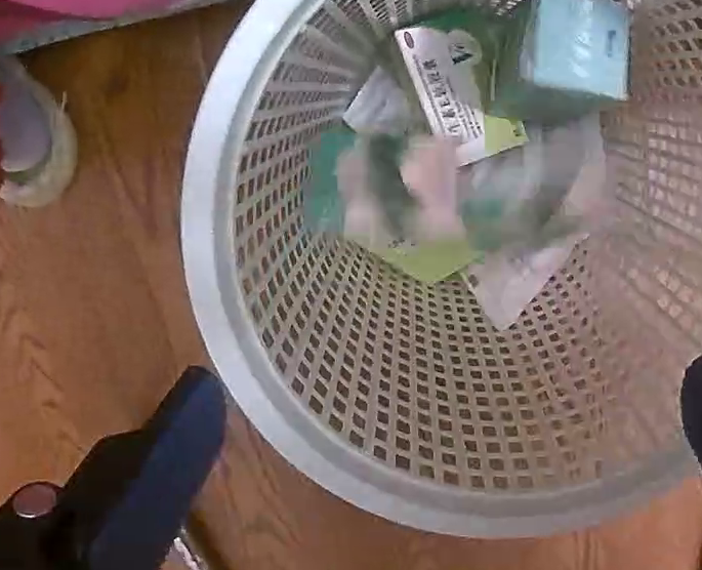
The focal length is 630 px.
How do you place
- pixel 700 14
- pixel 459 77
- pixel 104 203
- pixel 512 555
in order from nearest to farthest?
pixel 700 14, pixel 459 77, pixel 104 203, pixel 512 555

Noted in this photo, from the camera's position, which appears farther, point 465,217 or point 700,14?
point 465,217

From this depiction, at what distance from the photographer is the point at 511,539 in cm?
52.0

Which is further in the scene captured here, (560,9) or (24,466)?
(24,466)

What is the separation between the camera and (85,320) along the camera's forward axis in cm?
45.5

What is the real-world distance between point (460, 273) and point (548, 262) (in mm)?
55

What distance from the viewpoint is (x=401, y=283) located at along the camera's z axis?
0.372 meters

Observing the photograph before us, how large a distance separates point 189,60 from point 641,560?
0.590 metres

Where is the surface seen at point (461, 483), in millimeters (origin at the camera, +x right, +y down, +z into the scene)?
(43, 81, 246)

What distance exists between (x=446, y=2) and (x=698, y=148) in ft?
0.484

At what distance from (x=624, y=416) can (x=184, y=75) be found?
0.332 metres

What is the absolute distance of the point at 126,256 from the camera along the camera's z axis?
1.431ft

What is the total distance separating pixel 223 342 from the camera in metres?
0.206

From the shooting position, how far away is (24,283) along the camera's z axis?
0.446 meters

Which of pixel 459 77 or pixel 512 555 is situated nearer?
pixel 459 77

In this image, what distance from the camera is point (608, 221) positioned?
1.185 ft

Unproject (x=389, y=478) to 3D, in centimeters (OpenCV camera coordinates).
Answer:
(1.3, 7.4, 23.5)

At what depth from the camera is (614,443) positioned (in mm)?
252

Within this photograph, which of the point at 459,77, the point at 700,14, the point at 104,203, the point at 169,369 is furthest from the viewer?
the point at 169,369

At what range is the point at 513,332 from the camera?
1.130ft

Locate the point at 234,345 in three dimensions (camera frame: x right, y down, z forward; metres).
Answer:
(-0.039, 0.020, 0.207)

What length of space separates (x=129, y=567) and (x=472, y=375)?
9.82 inches

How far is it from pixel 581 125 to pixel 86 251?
0.347 meters
